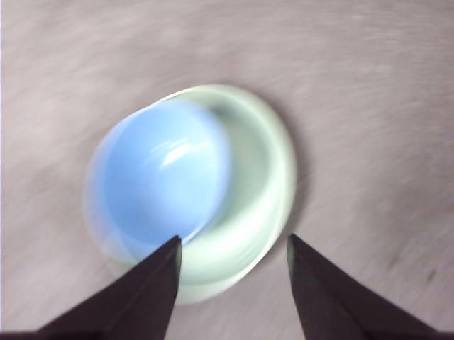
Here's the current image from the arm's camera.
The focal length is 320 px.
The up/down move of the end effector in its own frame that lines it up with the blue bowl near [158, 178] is 5.3 cm down.
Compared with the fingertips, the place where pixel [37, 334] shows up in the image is lower.
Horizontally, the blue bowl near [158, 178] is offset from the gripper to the left.
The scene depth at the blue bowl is 32.2 cm.
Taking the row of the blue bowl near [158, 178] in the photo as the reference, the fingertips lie below it.
